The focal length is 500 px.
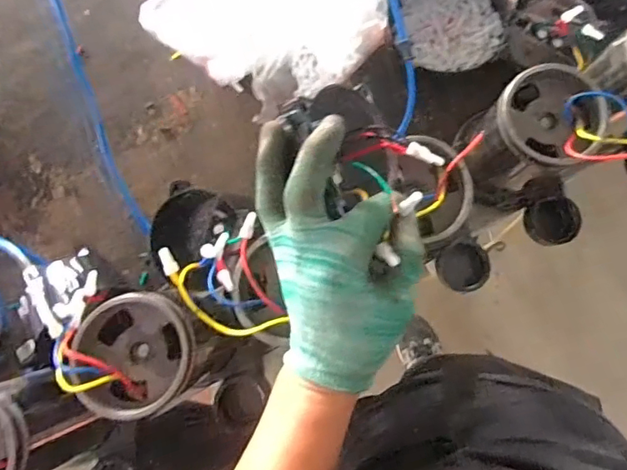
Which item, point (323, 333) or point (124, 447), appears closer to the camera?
point (323, 333)

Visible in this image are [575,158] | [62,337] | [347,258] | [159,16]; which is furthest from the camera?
[159,16]

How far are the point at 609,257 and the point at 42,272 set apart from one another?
1.27 m

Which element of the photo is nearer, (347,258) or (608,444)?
(347,258)

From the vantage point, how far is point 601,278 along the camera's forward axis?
126.6cm

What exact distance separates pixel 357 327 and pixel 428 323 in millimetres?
1036

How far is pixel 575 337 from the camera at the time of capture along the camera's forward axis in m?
1.27

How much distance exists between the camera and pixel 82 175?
0.62 metres

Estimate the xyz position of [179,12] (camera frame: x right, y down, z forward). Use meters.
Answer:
(-0.151, -0.255, 0.560)

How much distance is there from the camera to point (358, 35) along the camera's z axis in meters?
0.56

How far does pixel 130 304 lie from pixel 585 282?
3.983 feet

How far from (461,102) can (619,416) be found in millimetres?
1060

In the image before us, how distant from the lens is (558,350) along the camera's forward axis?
1.28 meters

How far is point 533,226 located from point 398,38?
0.859 feet

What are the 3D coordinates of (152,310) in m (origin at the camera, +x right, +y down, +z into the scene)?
(-0.123, 0.055, 0.419)

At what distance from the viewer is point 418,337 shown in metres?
1.26

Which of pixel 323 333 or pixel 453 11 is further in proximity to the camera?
pixel 453 11

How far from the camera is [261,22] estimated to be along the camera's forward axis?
57.4cm

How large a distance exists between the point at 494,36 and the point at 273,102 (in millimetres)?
278

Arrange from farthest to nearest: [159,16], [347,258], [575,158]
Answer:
[159,16] > [575,158] > [347,258]

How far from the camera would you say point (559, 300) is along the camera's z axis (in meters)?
1.29

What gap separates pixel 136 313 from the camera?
427mm

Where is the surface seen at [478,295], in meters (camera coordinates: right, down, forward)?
(0.438, 0.153, 1.318)
